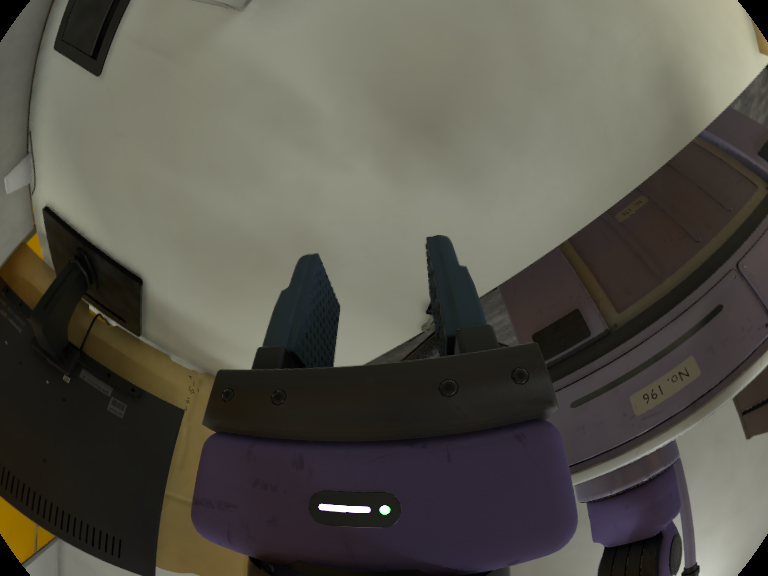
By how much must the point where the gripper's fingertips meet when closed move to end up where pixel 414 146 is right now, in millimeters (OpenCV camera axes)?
(24, -94, 45)

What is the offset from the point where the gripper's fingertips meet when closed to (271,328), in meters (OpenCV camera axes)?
(-0.037, 0.020, -0.040)

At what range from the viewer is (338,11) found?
0.350 ft

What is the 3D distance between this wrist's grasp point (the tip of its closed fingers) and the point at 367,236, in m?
0.11

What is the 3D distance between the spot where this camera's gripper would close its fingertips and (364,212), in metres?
0.10

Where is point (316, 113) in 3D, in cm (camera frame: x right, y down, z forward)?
(-4.6, -11.9, 15.8)

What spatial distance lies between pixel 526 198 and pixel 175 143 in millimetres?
297

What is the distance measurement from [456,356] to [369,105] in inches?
6.59

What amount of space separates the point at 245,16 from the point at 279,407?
0.22m

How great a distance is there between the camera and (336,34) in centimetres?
11.8

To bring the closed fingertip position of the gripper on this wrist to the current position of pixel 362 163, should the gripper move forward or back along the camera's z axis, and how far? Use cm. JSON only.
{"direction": "forward", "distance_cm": 5.4}

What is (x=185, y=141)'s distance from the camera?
0.16 meters

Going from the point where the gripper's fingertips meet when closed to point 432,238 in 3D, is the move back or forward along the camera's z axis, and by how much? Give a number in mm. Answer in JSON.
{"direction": "back", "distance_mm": 18}

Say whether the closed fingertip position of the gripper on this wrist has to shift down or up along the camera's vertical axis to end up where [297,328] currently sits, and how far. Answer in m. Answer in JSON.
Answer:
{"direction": "down", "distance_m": 0.020}

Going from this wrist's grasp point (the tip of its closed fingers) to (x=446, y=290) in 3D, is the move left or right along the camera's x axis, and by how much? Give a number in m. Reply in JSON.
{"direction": "right", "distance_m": 0.024}

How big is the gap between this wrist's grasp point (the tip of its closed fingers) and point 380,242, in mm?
110

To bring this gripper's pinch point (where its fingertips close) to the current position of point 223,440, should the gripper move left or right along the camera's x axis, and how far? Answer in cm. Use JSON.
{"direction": "left", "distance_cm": 4.0}

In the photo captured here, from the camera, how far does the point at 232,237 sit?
228 millimetres

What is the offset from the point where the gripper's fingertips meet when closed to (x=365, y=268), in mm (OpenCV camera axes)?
(-15, -12, 125)

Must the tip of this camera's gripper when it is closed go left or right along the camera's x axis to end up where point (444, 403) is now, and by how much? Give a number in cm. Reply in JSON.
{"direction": "right", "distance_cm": 1.6}
